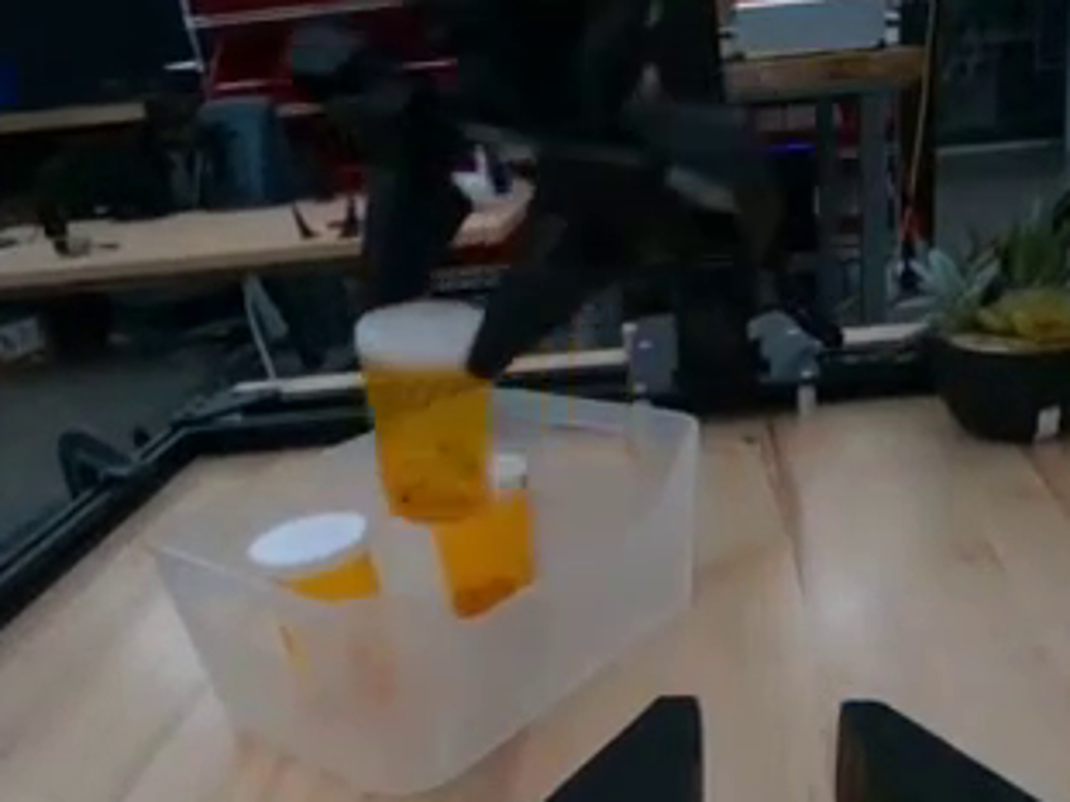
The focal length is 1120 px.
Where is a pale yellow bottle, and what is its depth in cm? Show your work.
Pixel: (490, 562)
Edges: (439, 540), (531, 530)
Size in the image = sqrt((531 - 439)^2 + (540 - 530)^2) = 93 px
Real size: about 3.6 cm
Depth = focal length * real size / size in the image = 1120 * 3.6 / 93 = 43.4 cm
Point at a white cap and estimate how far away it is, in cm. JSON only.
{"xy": [314, 542], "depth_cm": 42.3}
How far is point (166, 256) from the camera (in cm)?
205.9
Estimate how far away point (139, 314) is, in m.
3.726
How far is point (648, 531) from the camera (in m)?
0.455
